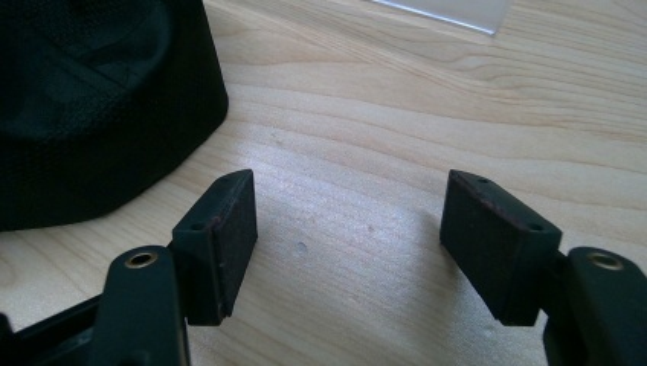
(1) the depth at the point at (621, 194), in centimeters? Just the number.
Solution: 11.9
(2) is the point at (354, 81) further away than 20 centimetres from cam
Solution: no
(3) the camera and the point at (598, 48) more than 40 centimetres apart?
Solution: no
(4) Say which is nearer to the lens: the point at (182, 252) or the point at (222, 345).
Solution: point at (182, 252)
